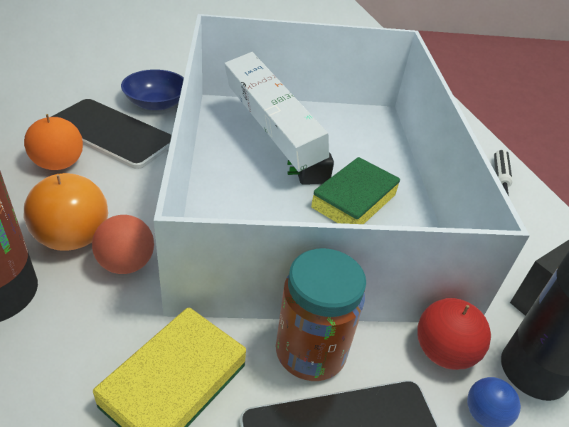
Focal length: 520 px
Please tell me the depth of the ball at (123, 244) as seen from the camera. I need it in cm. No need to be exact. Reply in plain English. Maybe 47 cm.
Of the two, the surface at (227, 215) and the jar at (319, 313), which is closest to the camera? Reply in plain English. the jar at (319, 313)
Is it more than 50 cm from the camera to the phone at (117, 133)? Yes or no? Yes
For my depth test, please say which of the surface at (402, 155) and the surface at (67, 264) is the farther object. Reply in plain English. The surface at (402, 155) is further away.
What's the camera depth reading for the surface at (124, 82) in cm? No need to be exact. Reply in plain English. Estimated at 73 cm.
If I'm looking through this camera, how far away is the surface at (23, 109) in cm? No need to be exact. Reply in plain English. Looks like 70 cm.
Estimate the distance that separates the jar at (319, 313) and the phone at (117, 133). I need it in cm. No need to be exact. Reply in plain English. Just about 41 cm.
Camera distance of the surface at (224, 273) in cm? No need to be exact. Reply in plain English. Depth: 44 cm.
